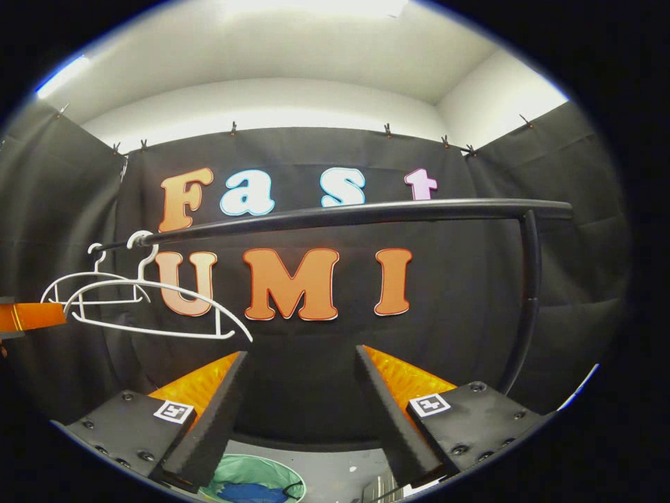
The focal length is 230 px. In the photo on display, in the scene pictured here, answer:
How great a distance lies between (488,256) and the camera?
1.041 metres

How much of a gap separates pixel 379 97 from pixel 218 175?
136.6 cm

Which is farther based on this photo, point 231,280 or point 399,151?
point 399,151

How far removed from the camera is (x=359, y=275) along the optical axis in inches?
35.96

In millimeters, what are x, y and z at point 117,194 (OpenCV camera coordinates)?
(-1022, -333, 658)

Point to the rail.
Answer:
[350,214]

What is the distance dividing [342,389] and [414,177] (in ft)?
3.943

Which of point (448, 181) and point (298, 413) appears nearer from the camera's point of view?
point (298, 413)

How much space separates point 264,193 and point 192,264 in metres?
0.445

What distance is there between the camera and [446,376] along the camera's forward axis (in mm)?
900

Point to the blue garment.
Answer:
(248, 494)

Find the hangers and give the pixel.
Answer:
[154, 307]

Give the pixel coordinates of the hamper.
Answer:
[266,469]

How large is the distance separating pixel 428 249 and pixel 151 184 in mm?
1320

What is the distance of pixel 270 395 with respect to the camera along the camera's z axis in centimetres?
77.8

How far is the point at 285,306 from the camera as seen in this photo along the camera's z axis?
83.4 cm

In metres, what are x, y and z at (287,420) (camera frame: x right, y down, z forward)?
(-0.182, 0.937, 0.777)

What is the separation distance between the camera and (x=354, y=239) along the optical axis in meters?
0.931

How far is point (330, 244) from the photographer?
90.7cm

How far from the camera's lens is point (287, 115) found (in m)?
1.032

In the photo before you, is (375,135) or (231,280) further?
(375,135)
